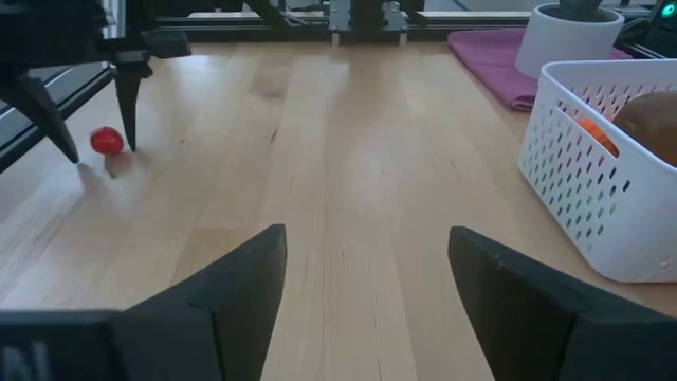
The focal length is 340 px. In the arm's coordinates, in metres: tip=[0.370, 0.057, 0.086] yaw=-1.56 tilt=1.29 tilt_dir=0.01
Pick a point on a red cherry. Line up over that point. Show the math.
Red cherry: at (107, 142)
Going straight down, the gripper lands: below the image
Offset right in the image ~ -0.219 m
Offset up in the image ~ 0.194 m
Image right, in the arm's axes = (cos(yaw), sin(yaw)) = (cos(-1.56), sin(-1.56)) = (0.011, -1.000)
Image up, in the arm's axes = (-sin(yaw), cos(yaw)) = (1.000, 0.011)
Move = offset right * image right + offset up * image up = -0.219 * (0.011, -1.000) + 0.194 * (1.000, 0.011) = (0.192, 0.221) m
Goal = tip + move = (0.370, 0.057) + (0.192, 0.221) = (0.562, 0.278) m
Length of the move = sqrt(0.192**2 + 0.221**2) = 0.293 m
Already lined up (within 0.02 m)? 0.293 >= 0.02, so no
